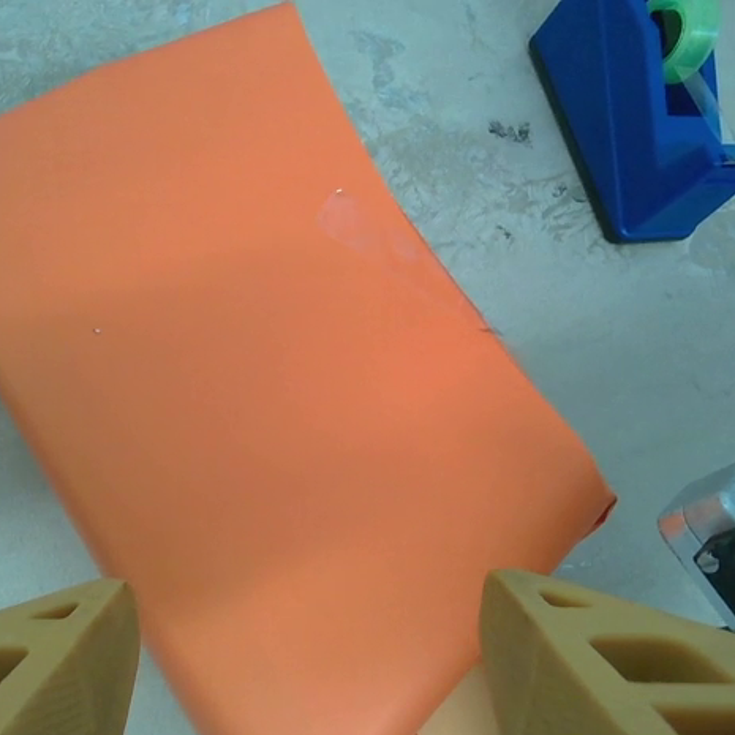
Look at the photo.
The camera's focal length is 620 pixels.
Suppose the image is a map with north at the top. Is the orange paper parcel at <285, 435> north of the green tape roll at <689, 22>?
no
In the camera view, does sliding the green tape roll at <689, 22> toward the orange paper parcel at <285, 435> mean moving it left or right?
left
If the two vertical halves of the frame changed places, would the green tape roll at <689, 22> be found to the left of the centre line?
yes
